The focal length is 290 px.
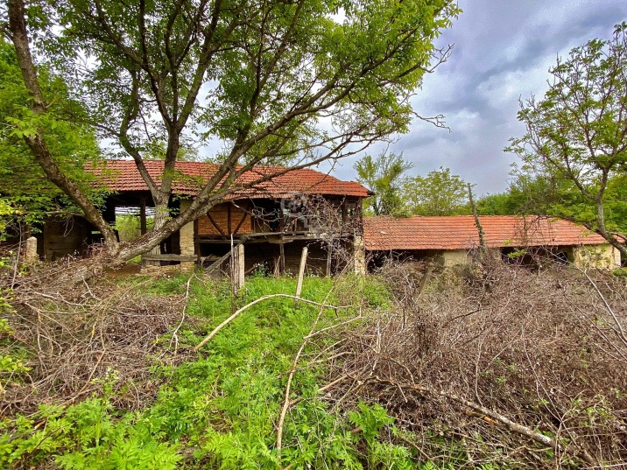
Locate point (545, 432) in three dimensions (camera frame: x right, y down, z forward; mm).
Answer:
(1797, 1533, 2161)

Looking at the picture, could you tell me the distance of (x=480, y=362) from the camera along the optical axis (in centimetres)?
274

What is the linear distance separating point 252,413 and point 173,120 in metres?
5.73

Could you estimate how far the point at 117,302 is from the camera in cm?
377

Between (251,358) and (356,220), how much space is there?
7.94 meters

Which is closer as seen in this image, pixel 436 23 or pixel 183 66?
pixel 436 23

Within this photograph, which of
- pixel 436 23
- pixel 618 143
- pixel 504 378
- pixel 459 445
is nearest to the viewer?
pixel 459 445

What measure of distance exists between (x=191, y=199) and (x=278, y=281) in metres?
5.19

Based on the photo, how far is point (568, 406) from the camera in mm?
2247

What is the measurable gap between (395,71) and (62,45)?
5934mm

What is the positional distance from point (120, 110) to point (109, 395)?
6.05 metres

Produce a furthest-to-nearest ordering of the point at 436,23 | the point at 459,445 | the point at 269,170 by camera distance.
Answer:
the point at 269,170 > the point at 436,23 > the point at 459,445

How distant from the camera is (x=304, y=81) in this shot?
242 inches

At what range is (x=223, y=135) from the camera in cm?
635

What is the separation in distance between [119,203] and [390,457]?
12.6 m

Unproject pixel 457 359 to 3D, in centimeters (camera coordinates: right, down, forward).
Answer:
(135, 116, 264)

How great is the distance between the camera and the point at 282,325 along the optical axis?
4023mm

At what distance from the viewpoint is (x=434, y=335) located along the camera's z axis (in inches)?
108

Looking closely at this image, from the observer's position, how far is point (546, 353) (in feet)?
8.67

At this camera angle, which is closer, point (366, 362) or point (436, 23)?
point (366, 362)

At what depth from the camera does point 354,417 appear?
2.27 m

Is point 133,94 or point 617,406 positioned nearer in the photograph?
point 617,406

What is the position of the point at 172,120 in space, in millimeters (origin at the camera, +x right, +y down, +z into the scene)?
(-2943, -2396, 6083)
